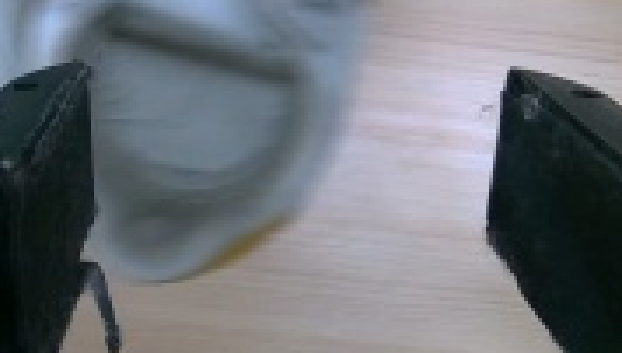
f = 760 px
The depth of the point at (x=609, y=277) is 7.9 centimetres.
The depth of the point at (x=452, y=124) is 20.1 centimetres.
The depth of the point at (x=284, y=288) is 21.7 centimetres.
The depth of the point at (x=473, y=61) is 19.5 centimetres.
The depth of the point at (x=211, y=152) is 18.2 centimetres.
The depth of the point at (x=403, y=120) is 20.0 centimetres.
